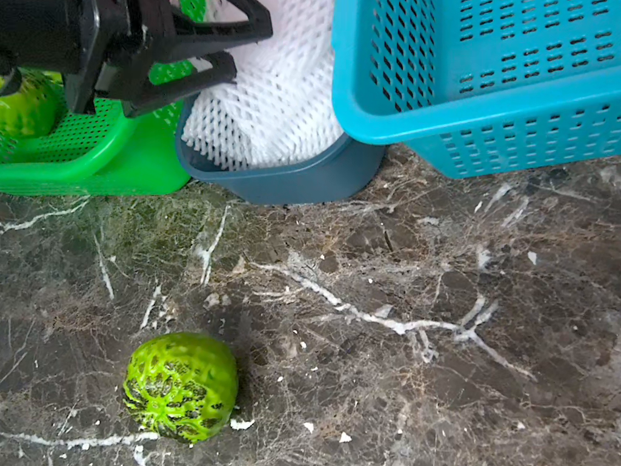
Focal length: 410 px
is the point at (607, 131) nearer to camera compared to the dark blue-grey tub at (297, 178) Yes.
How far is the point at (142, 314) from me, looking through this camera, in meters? 0.394 m.
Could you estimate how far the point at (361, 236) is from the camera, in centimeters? 31.0 cm.
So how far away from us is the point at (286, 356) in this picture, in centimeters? 30.4 cm.
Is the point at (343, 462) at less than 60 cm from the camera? Yes.
